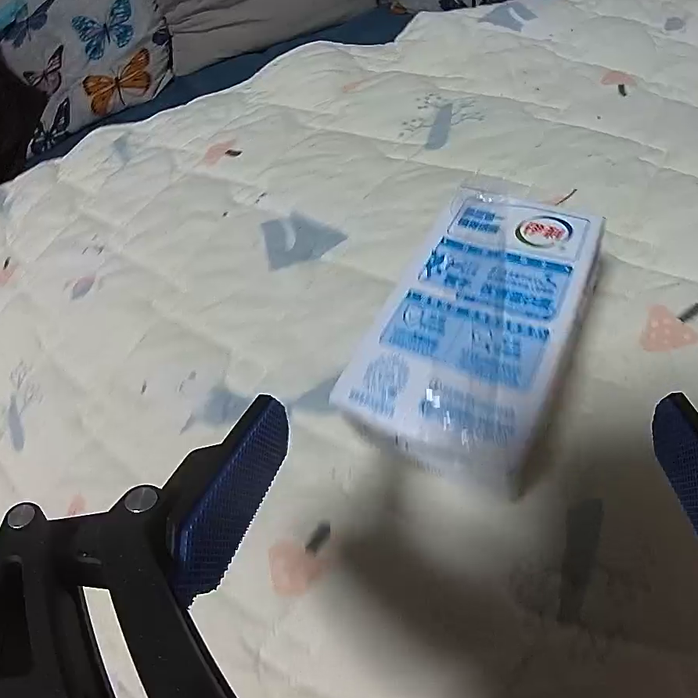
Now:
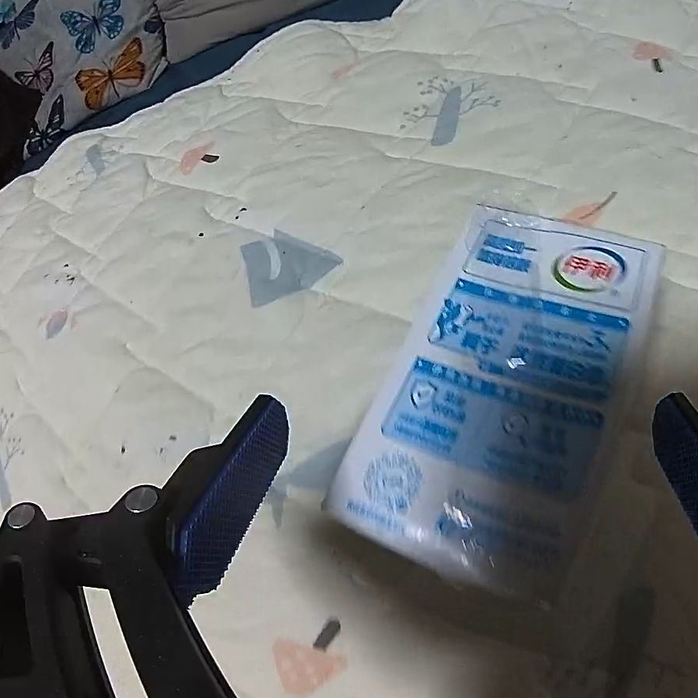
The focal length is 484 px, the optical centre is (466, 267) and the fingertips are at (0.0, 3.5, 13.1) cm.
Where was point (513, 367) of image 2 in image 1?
[482, 297]
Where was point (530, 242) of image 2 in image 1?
[499, 213]
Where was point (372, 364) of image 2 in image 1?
[369, 314]
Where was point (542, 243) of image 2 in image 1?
[509, 214]
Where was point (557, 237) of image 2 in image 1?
[521, 210]
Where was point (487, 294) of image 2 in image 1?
[465, 248]
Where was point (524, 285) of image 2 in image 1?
[493, 242]
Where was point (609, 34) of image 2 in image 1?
[583, 63]
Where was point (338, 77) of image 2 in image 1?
[347, 91]
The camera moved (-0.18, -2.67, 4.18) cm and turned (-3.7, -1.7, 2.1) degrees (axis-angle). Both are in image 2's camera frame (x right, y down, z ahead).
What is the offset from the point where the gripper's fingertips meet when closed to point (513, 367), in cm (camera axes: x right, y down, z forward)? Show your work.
In image 1: (482, 297)
Lens distortion: small
With the camera's turn undone = (482, 297) rotated by (3.7, 1.7, -2.1) degrees = (497, 265)
Shift in y = 265 - 367 = -102 px
Pixels from centre = 265 - 267 = -2 px
Depth = (focal length * move down - pixels from centre * move ahead) / shift = (484 * (-2.67) - (-2) * 4.18) / (-102) = (-1292.28 - (-8.36)) / (-102) = -1283.92 / (-102) = 12.6 cm
Right of the camera = (x - centre x) * depth / focal length = (513 - 466) * 12.6 / 484 = 1.2 cm
Down from the camera = (y - centre y) * depth / focal length = (367 - 267) * 12.6 / 484 = 2.6 cm
Offset = (right, down, depth) - fingertips = (1.2, 2.6, 12.6) - (0.0, 3.5, 13.1) = (1.2, -0.9, -0.5) cm
Between the fingers? yes
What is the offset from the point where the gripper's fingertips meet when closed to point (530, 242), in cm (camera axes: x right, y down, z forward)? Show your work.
In image 1: (499, 213)
Lens distortion: small
With the camera's turn undone = (499, 213) rotated by (3.7, 1.7, -2.1) degrees = (511, 179)
Shift in y = 179 - 242 = -63 px
Pixels from centre = 179 - 267 = -88 px
Depth = (focal length * move down - pixels from centre * move ahead) / shift = (484 * (-2.67) - (-88) * 4.18) / (-63) = (-1292.28 - (-367.84)) / (-63) = -924.44 / (-63) = 14.7 cm
Right of the camera = (x - centre x) * depth / focal length = (530 - 466) * 14.7 / 484 = 1.9 cm
Down from the camera = (y - centre y) * depth / focal length = (242 - 267) * 14.7 / 484 = -0.8 cm
Offset = (right, down, depth) - fingertips = (1.9, -0.8, 14.7) - (0.0, 3.5, 13.1) = (1.9, -4.3, 1.6) cm
Between the fingers? no
